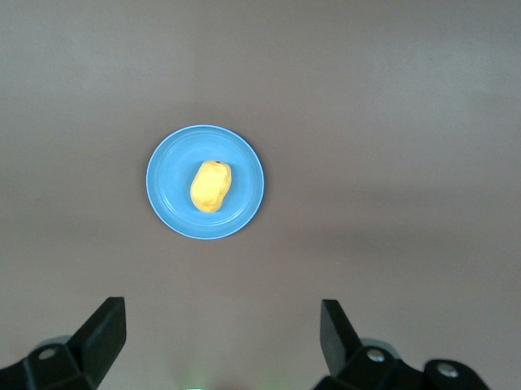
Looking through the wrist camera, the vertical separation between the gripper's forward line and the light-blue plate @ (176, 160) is 5.5cm up.
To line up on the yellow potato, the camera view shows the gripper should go up.
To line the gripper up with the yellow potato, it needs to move 4.6cm to the left.
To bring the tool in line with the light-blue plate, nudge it left.
